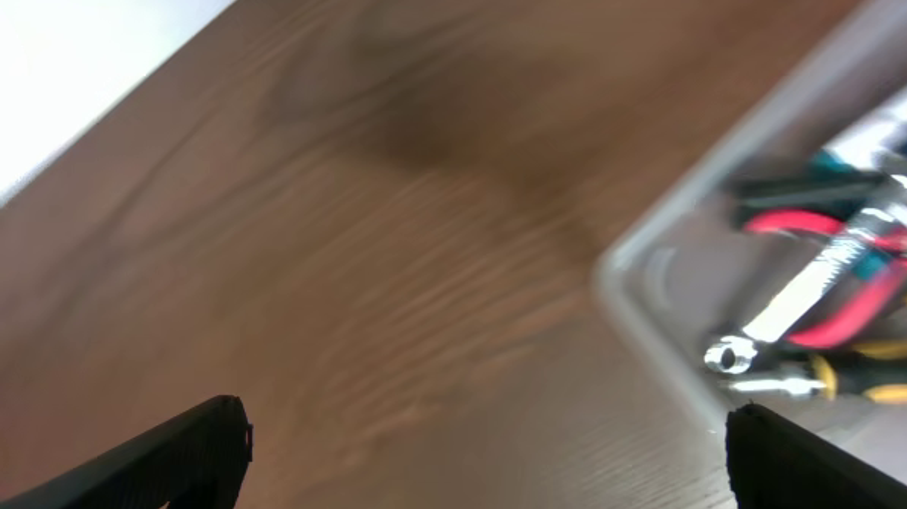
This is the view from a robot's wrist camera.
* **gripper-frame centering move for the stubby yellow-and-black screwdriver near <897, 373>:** right by 21.4 cm, down by 9.7 cm
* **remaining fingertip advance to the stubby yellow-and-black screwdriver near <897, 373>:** 13.2 cm
